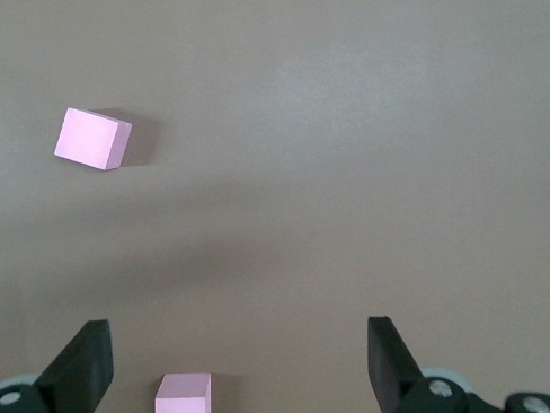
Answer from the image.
If I flick the pink cube near (92, 138) sideways toward whichever left-or-right border of the image is farthest, does it go left or right? Format: JSON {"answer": "right"}
To get the pink cube near (92, 138) out of the picture by the longest sideways route, do I slide it left or right? Format: JSON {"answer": "right"}
